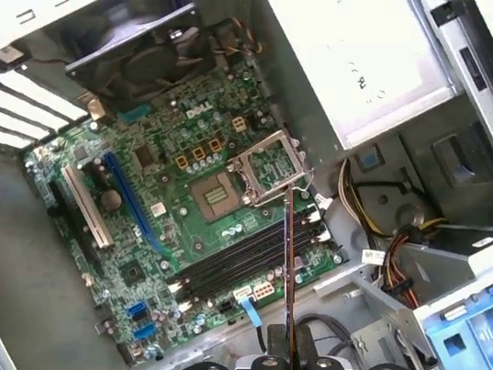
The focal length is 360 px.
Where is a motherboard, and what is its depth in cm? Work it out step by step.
Pixel: (162, 196)
Opposite edges: (75, 261), (300, 162)
Size in the image = sqrt((300 - 75)^2 + (261 - 162)^2) = 246 px
Real size: about 24.3 cm
Distance = focal length * real size / size in the image = 360 * 24.3 / 246 = 35.6 cm
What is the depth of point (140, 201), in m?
0.361
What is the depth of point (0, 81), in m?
0.248
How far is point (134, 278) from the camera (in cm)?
36.2
